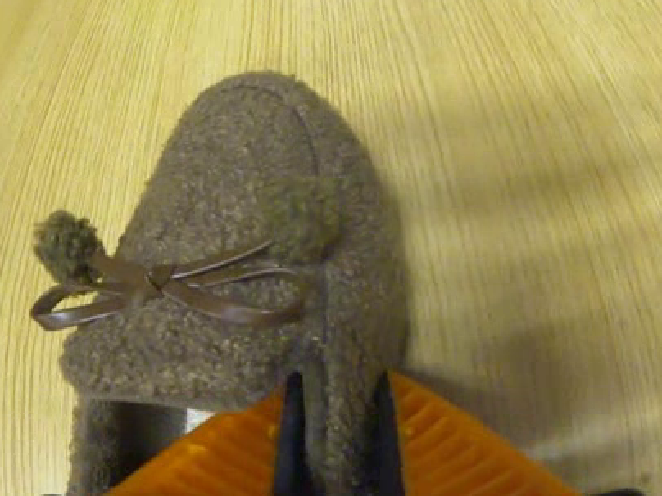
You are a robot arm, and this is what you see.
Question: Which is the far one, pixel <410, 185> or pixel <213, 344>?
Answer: pixel <410, 185>

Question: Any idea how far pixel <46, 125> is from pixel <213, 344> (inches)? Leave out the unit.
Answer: 8.9

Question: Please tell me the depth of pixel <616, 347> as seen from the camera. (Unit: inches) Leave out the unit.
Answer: 6.5

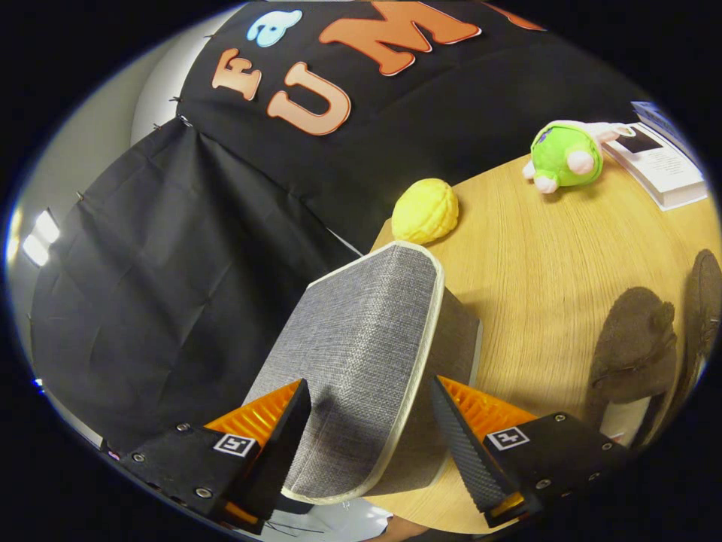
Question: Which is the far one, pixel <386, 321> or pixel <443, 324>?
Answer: pixel <443, 324>

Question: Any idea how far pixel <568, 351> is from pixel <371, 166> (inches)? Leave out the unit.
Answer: 31.6

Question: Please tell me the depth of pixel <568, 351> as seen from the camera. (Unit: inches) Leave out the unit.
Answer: 6.4

